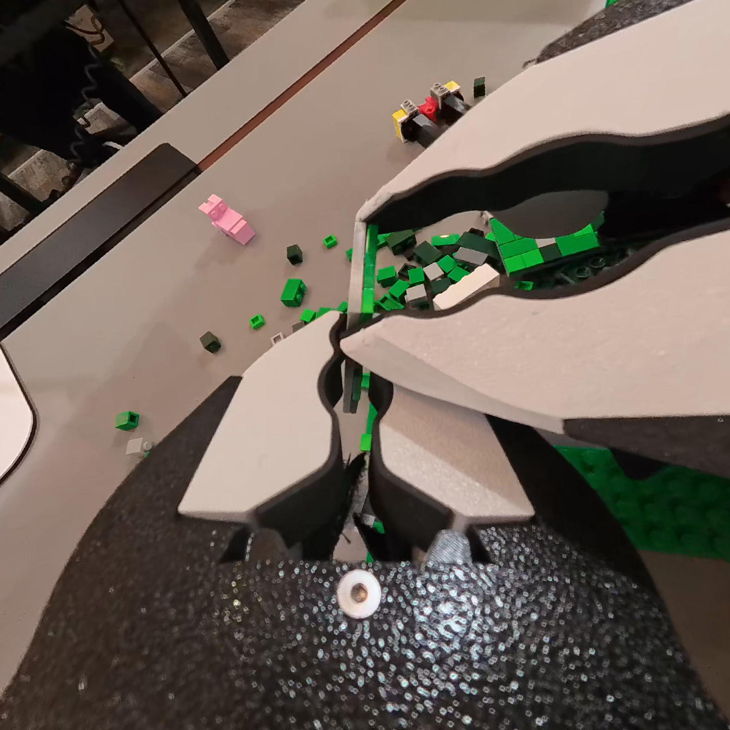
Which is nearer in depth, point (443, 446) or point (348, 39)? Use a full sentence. Point (443, 446) and point (348, 39) differ in depth, and the closer of them is point (443, 446).
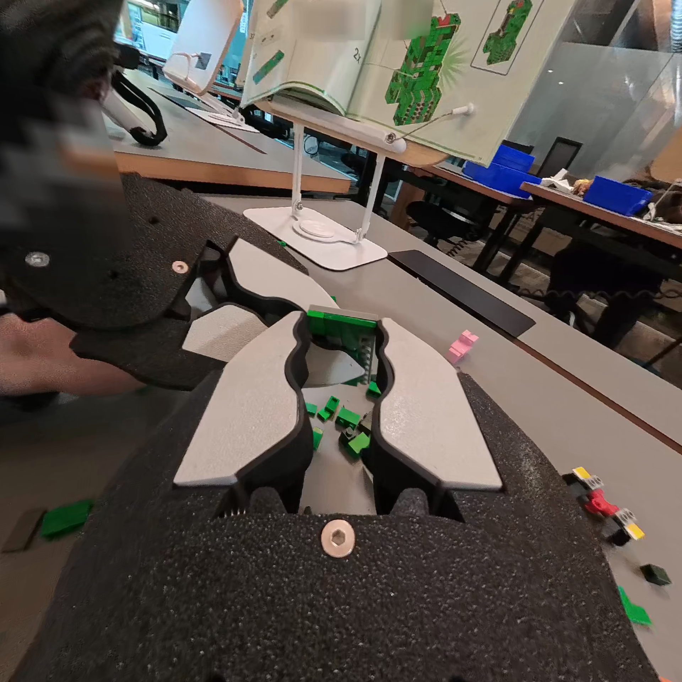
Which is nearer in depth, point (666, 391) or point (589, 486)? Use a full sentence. Point (666, 391) and point (589, 486) differ in depth, and the closer of them is point (589, 486).
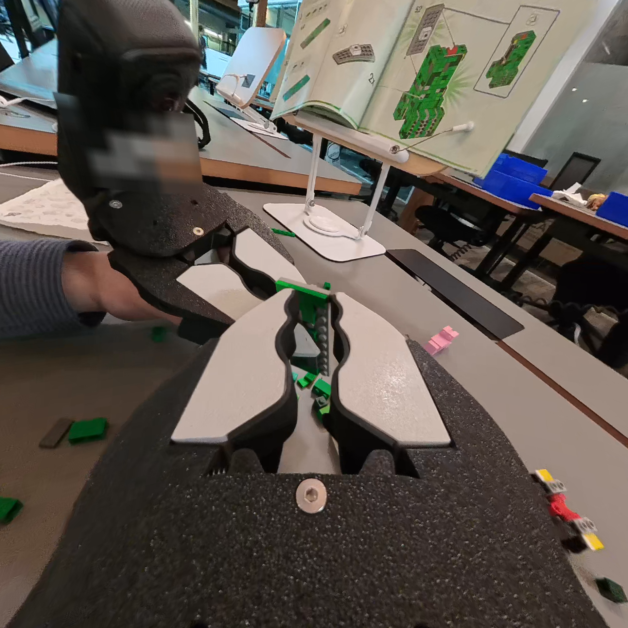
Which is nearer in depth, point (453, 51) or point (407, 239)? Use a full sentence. Point (453, 51) and point (407, 239) differ in depth, and the closer of them is point (453, 51).
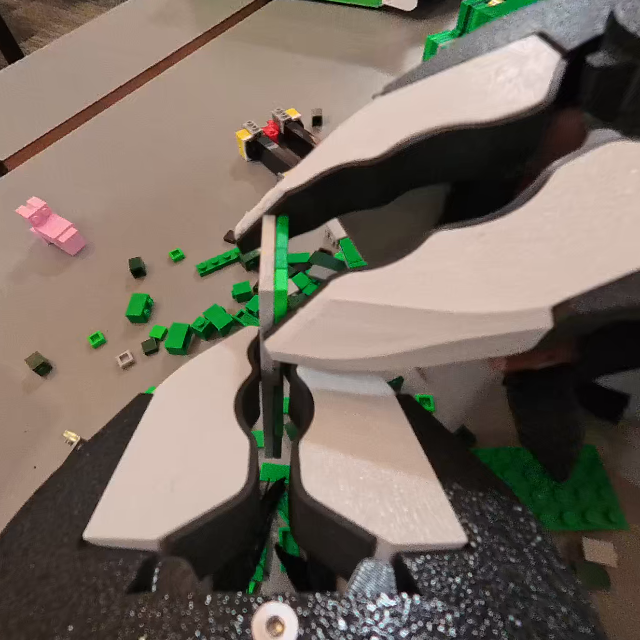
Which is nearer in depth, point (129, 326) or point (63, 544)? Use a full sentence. Point (129, 326) and point (63, 544) differ in depth, and the closer of them is point (63, 544).
